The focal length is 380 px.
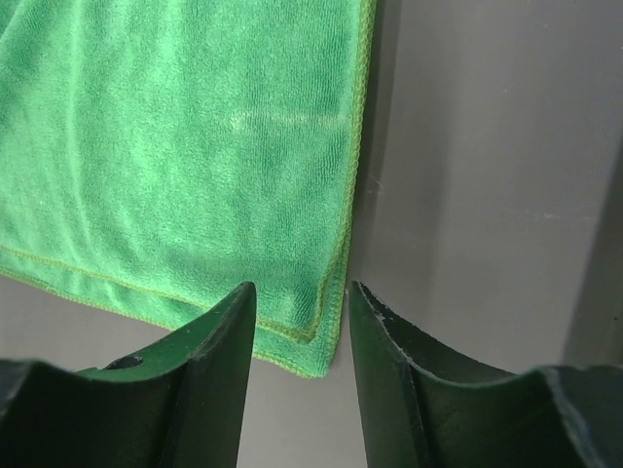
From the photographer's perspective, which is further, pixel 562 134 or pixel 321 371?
pixel 321 371

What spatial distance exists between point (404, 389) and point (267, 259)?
0.430 feet

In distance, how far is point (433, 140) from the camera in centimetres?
15.7

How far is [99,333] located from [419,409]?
257mm

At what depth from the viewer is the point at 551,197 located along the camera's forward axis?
0.478 ft

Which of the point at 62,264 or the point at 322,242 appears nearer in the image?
the point at 322,242

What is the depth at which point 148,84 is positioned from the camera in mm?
197

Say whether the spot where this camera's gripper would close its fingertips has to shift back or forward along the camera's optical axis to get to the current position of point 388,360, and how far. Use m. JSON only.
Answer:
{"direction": "back", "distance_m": 0.071}

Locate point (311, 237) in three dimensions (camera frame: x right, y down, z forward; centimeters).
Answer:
(0.0, 0.0, 18.1)

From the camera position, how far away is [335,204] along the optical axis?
0.17 meters

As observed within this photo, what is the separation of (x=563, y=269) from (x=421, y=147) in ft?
0.24

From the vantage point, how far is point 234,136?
184 mm

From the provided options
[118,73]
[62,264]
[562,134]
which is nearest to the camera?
[562,134]

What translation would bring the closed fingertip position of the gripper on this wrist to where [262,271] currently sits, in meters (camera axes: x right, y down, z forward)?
(-0.021, -0.003, 0.043)

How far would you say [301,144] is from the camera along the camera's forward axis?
174 mm

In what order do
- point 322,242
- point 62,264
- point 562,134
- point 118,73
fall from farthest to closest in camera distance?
point 62,264, point 118,73, point 322,242, point 562,134

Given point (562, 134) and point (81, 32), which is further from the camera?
point (81, 32)

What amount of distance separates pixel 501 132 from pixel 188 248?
16.0 centimetres

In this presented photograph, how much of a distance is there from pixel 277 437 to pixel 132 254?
0.441 feet

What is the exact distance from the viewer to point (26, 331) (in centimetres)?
28.5

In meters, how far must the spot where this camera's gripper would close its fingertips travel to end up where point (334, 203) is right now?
0.05

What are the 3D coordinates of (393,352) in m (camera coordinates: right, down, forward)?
(0.018, 0.025, 0.081)

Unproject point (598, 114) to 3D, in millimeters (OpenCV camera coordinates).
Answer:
(103, -44, 135)

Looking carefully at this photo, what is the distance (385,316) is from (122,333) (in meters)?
0.21

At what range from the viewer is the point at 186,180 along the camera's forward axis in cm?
19.9

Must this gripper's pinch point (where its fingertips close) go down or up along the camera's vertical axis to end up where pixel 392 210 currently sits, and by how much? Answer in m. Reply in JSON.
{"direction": "up", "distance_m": 0.032}

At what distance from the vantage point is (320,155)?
0.560ft
